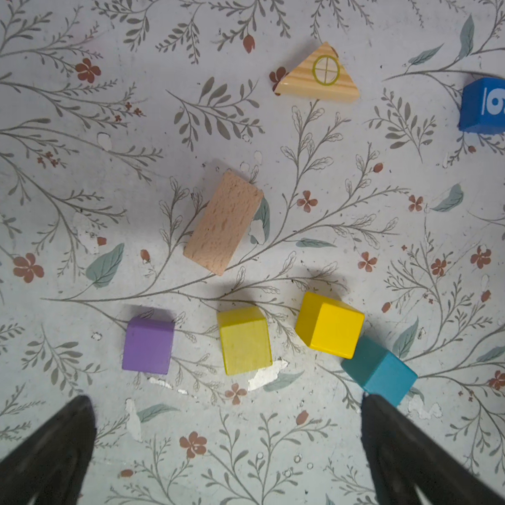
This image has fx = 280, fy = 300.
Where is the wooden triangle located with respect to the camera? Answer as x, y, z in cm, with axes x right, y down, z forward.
(5.8, -10.4, 18.5)
